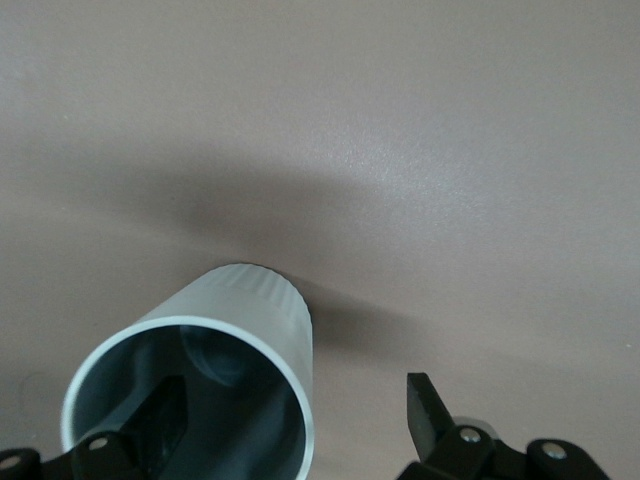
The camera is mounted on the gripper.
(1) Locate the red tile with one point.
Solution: I don't see the red tile anywhere in the frame.
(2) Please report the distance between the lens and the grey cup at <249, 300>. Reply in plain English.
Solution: About 156mm from the camera.
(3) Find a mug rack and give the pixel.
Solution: This photo doesn't show any mug rack.
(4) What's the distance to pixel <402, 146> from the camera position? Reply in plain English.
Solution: It's about 201mm away.
